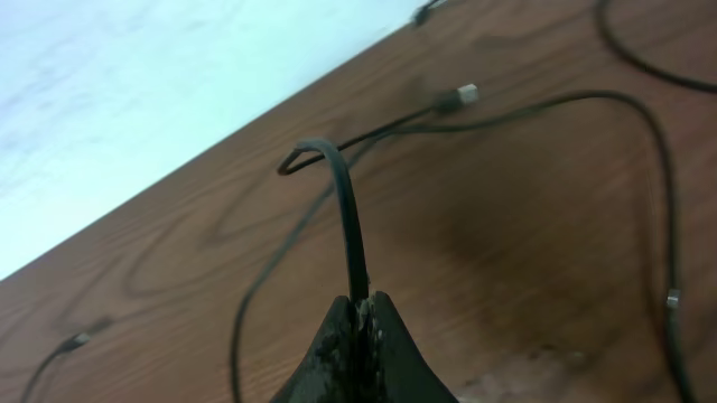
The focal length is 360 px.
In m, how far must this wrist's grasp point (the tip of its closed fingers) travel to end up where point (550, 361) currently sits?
0.173

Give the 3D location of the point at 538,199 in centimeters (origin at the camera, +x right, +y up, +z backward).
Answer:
(12.7, 0.0, -25.0)

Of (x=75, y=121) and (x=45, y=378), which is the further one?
(x=45, y=378)

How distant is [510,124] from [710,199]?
0.416ft

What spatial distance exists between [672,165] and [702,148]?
0.064 feet

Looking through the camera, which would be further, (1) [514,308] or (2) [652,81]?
(2) [652,81]

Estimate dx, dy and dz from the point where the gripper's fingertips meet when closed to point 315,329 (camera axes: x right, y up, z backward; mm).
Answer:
(-30, -63, -180)

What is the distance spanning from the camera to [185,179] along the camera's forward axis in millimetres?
399

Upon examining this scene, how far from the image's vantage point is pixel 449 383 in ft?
0.742

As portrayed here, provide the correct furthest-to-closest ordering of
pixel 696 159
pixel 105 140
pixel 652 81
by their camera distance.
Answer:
pixel 105 140 → pixel 652 81 → pixel 696 159

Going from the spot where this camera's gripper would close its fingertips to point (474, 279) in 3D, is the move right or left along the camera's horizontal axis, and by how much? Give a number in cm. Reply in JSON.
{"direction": "right", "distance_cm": 8.1}

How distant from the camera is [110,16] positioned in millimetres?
260

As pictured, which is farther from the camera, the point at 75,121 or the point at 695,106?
the point at 75,121

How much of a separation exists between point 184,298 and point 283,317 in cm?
11.1

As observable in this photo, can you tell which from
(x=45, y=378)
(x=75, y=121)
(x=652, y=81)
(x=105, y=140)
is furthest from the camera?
(x=45, y=378)

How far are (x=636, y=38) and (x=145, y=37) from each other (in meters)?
0.374

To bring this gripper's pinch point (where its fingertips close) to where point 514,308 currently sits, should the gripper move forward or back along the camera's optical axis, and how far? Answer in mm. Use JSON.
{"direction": "forward", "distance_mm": 134}

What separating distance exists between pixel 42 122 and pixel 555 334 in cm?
41.7

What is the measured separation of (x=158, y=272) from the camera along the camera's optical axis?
360 millimetres

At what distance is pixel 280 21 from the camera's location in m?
0.307

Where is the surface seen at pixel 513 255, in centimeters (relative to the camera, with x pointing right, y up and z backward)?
(10.6, -3.7, -24.2)

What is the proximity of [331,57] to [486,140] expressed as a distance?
17.0 centimetres

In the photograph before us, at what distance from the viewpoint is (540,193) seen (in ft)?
0.824

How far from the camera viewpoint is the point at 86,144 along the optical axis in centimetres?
33.2

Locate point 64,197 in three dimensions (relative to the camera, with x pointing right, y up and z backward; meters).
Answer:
(-0.299, 0.002, -0.370)

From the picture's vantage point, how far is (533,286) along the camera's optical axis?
23.0 centimetres

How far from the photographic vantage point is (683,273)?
0.666ft
